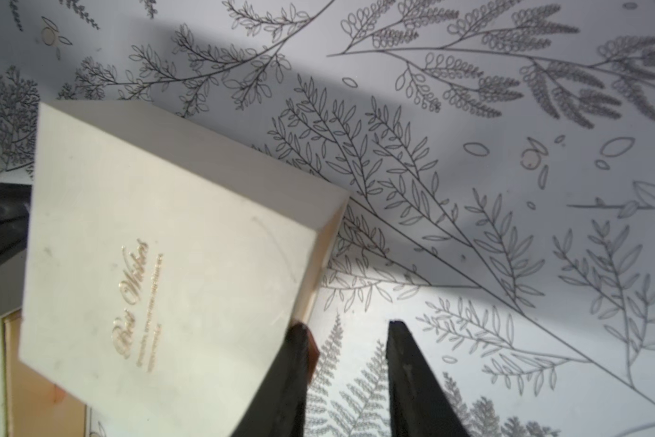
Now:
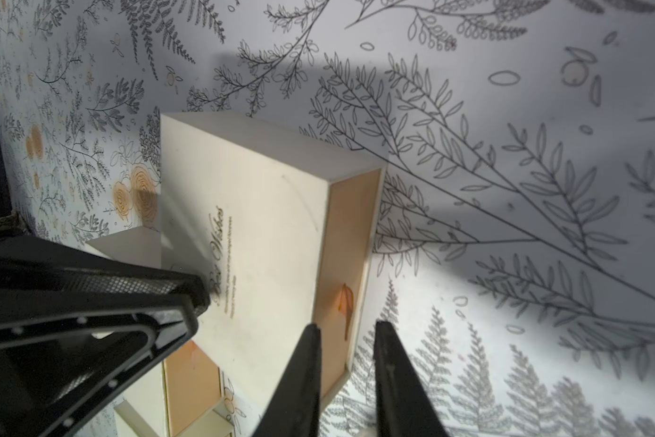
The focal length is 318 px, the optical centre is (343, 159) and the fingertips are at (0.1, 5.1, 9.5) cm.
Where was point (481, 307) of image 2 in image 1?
[423, 341]
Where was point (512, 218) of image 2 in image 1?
[462, 267]
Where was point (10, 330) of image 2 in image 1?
out of view
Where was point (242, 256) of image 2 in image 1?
[176, 302]
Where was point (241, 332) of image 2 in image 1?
[164, 388]
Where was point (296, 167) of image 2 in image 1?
[276, 211]
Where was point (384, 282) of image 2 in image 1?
[331, 316]
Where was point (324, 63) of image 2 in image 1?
[295, 85]
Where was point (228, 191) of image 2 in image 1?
[161, 224]
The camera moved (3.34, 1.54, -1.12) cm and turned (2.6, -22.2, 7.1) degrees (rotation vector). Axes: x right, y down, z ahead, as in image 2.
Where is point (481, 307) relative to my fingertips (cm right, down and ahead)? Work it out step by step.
Same point in image 1: (423, 341)
Lens distortion: small
Without the rotation = (423, 341) rotated by (-2.6, 22.2, -7.1) degrees = (614, 382)
Disparity in x = 614 − 481 = 133 px
Pixels from centre = 614 − 343 = 271 px
Depth = (focal length × move right − pixels from centre × move ahead) ÷ disparity = (318 × 3.34 − 271 × (-1.12)) ÷ 133 = (1062.12 − (-303.52)) ÷ 133 = 1365.64 ÷ 133 = 10.3 cm
Right of the camera ≈ 4.4 cm
Down from the camera ≈ 4.4 cm
Offset = (right, down, depth) − fingertips = (4.4, 4.4, 10.3) − (0.1, 5.1, 9.5) = (4.3, -0.7, 0.8) cm
Would the fingertips close on that exact spot? maybe
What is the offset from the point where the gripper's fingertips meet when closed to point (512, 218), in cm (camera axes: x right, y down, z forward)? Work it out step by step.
Same point in image 1: (462, 267)
Lens distortion: small
Without the rotation = (462, 267) rotated by (-2.6, 22.2, -7.1) degrees = (661, 288)
Disparity in x = 661 − 512 = 149 px
Pixels from centre = 661 − 343 = 318 px
Depth = (focal length × move right − pixels from centre × move ahead) ÷ disparity = (318 × 3.34 − 318 × (-1.12)) ÷ 149 = (1062.12 − (-356.16)) ÷ 149 = 1418.28 ÷ 149 = 9.5 cm
Right of the camera ≈ 5.0 cm
Down from the camera ≈ 1.6 cm
Offset = (right, down, depth) − fingertips = (5.0, 1.6, 9.5) − (0.1, 5.1, 9.5) = (4.9, -3.5, 0.0) cm
Would the fingertips close on that exact spot? no
